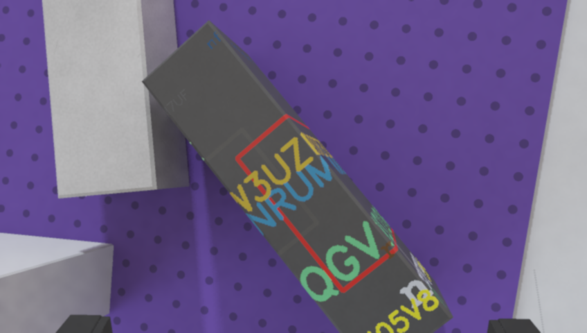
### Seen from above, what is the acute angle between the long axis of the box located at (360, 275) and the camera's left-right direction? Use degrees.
50

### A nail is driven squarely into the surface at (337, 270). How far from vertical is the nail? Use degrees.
0

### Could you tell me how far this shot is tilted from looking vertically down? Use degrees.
9

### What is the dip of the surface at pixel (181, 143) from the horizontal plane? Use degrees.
90

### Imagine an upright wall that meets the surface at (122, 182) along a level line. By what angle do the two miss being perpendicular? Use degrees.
0

